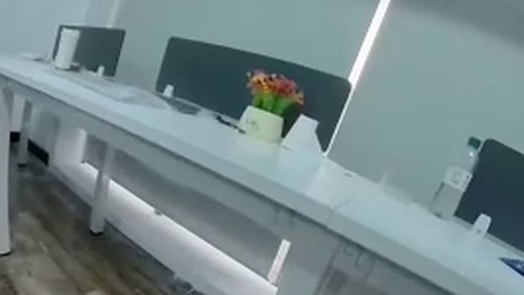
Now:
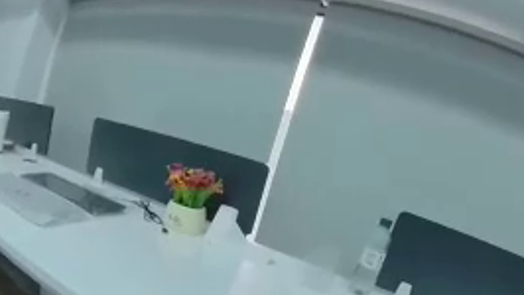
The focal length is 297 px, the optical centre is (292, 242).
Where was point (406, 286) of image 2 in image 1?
[485, 218]
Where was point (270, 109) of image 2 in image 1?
[350, 39]
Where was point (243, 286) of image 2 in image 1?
[329, 175]
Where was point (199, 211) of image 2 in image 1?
[278, 118]
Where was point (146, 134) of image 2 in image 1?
[224, 50]
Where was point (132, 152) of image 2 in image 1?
[207, 67]
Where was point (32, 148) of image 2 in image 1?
[98, 71]
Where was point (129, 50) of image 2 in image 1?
out of view
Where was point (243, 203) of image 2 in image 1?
[323, 116]
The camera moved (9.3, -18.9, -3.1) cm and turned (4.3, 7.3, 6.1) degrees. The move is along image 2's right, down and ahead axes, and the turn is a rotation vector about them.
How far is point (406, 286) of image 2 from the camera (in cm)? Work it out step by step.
Same point in image 1: (485, 218)
Lens distortion: too large to triangulate
Depth ≈ 82.9 cm
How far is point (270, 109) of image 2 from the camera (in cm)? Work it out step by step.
Same point in image 1: (350, 39)
Lens distortion: too large to triangulate
Depth ≈ 115.8 cm
